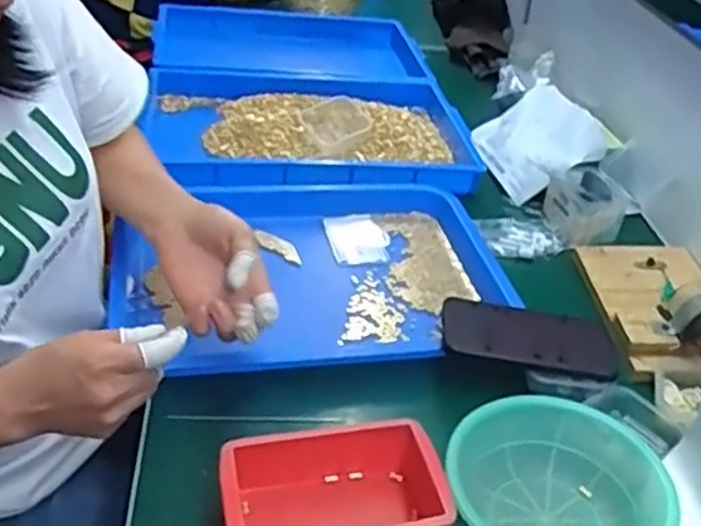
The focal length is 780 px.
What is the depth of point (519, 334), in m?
0.70
